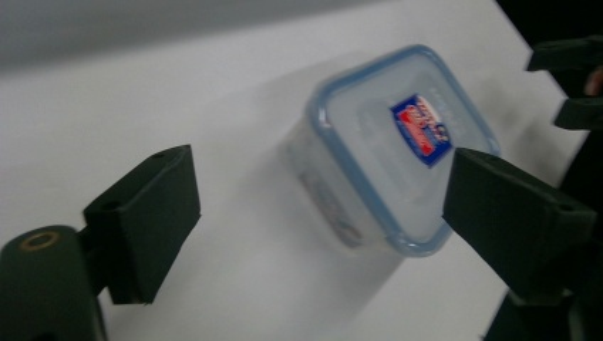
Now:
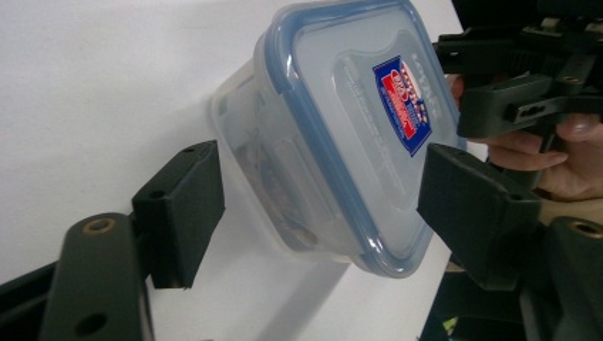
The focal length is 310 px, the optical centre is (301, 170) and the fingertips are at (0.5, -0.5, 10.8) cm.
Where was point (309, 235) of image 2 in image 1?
[355, 231]
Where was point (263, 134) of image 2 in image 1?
[313, 163]
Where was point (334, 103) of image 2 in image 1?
[357, 138]
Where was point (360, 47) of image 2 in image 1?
[379, 95]
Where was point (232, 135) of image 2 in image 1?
[296, 166]
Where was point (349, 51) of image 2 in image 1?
[369, 100]
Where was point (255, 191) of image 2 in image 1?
[315, 203]
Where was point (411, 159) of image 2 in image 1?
[430, 170]
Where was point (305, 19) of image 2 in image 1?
[333, 87]
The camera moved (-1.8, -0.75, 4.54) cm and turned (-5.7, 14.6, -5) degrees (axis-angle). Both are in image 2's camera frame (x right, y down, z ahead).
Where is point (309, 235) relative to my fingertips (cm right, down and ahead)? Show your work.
Same point in image 1: (355, 231)
Lens distortion: small
With the camera's turn undone = (355, 231) rotated by (5.7, -14.6, 5) degrees = (271, 200)
Disparity in x = 271 − 309 = -38 px
Pixels from centre = 271 − 301 = -30 px
Depth = (focal length × move right − pixels from centre × move ahead) ÷ disparity = (310 × (-1.8) − (-30) × 4.54) ÷ (-38) = (-558 − (-136.2)) ÷ (-38) = -421.8 ÷ (-38) = 11.1 cm
Right of the camera = (x − centre x) × depth ÷ focal length = (309 − 301) × 11.1 ÷ 310 = 0.3 cm
Down from the camera = (y − centre y) × depth ÷ focal length = (235 − 170) × 11.1 ÷ 310 = 2.3 cm
Offset = (right, down, depth) − fingertips = (0.3, 2.3, 11.1) − (0.5, -0.5, 10.8) = (-0.2, 2.8, 0.3) cm
Between the fingers? no
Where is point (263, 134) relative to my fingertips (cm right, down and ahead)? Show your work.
Same point in image 1: (313, 163)
Lens distortion: small
With the camera's turn undone = (313, 163) rotated by (5.7, -14.6, 5) degrees = (235, 129)
Disparity in x = 235 − 263 = -28 px
Pixels from centre = 235 − 301 = -66 px
Depth = (focal length × move right − pixels from centre × move ahead) ÷ disparity = (310 × (-1.8) − (-66) × 4.54) ÷ (-28) = (-558 − (-299.64)) ÷ (-28) = -258.36 ÷ (-28) = 9.2 cm
Right of the camera = (x − centre x) × depth ÷ focal length = (263 − 301) × 9.2 ÷ 310 = -1.1 cm
Down from the camera = (y − centre y) × depth ÷ focal length = (134 − 170) × 9.2 ÷ 310 = -1.1 cm
Offset = (right, down, depth) − fingertips = (-1.1, -1.1, 9.2) − (0.5, -0.5, 10.8) = (-1.6, -0.6, -1.6) cm
Between the fingers? maybe
